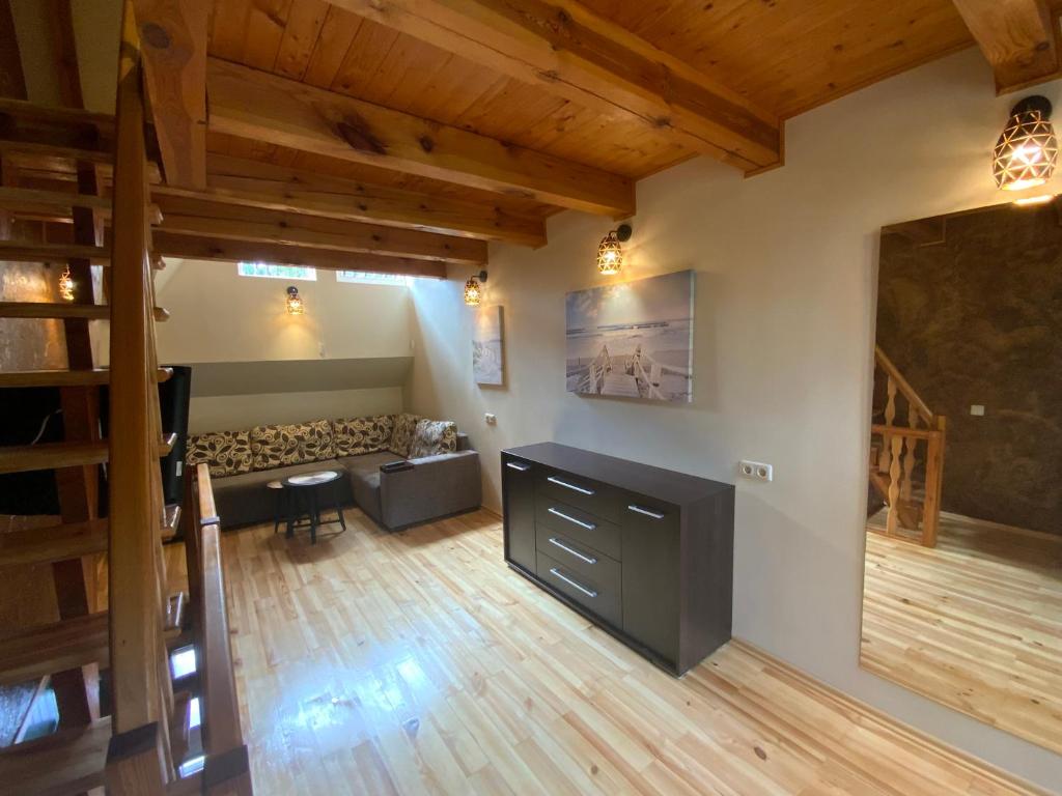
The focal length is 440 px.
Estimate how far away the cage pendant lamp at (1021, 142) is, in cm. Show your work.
Edges: (1026, 95), (1026, 189)
Actual span ≈ 29.0 cm
Apparent span = 189 - 95 = 94 px
Distance = focal length · actual span / apparent span = 440 · 29.0 / 94 = 135.7 cm
